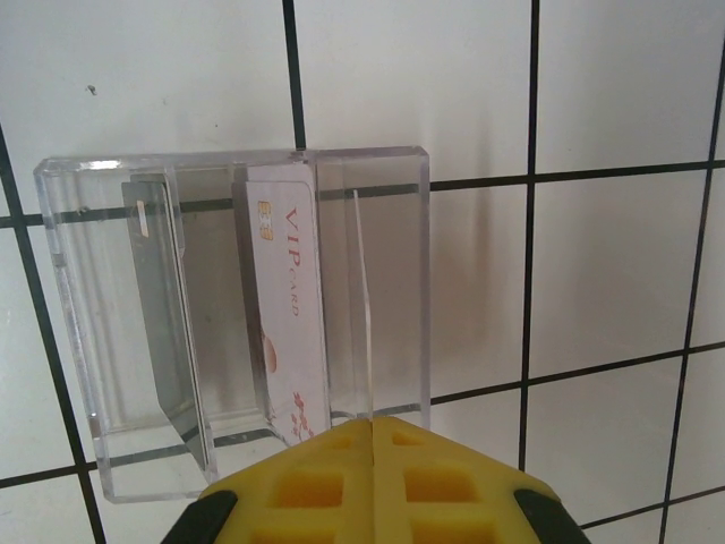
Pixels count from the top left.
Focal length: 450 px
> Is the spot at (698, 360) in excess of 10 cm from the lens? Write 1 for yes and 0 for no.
1
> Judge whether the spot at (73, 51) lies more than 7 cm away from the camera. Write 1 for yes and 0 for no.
1
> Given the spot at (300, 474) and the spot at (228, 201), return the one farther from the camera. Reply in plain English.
the spot at (228, 201)
